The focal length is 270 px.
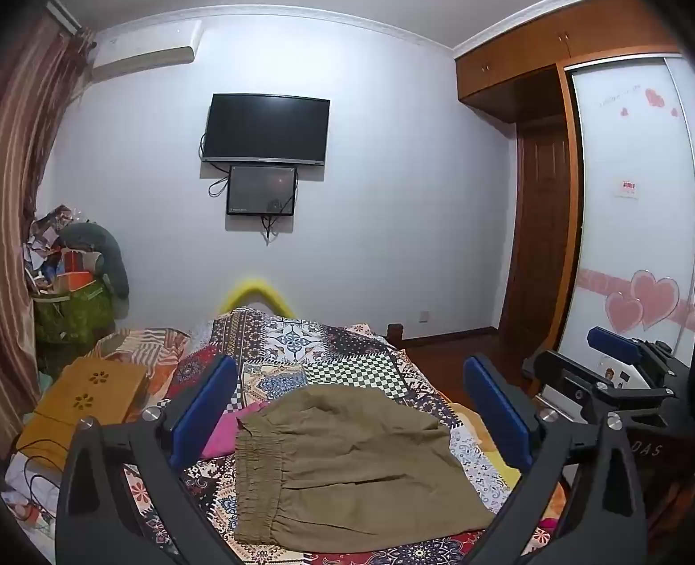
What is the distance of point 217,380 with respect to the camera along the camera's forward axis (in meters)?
0.098

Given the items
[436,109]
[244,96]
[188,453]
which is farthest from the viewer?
[436,109]

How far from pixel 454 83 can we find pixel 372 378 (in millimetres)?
2290

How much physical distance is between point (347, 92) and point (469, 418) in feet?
6.141

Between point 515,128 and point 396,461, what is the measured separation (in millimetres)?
2769

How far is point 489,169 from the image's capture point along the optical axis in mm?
1984

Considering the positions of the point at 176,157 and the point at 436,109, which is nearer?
the point at 176,157

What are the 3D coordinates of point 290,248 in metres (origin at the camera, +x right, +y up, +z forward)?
(-0.354, 0.210, 1.654)

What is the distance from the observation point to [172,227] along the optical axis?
4.556 feet

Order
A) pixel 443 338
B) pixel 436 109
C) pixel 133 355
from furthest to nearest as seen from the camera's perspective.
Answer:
pixel 443 338 → pixel 436 109 → pixel 133 355

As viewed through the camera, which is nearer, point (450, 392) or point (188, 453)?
point (188, 453)

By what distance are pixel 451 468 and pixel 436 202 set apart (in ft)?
6.010

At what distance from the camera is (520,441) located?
0.064 m

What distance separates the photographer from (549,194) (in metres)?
1.695

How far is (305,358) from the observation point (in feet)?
2.657

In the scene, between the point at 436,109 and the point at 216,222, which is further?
the point at 436,109

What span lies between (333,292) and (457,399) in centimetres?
106.5

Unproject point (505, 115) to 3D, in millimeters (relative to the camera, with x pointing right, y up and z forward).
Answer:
(1393, 1477, 1788)

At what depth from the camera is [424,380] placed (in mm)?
701

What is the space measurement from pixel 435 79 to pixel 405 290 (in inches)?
67.41

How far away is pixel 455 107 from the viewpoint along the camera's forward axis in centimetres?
175.6

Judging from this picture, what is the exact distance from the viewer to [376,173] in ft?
5.582

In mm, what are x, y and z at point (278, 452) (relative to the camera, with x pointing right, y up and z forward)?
(-118, -290, 390)
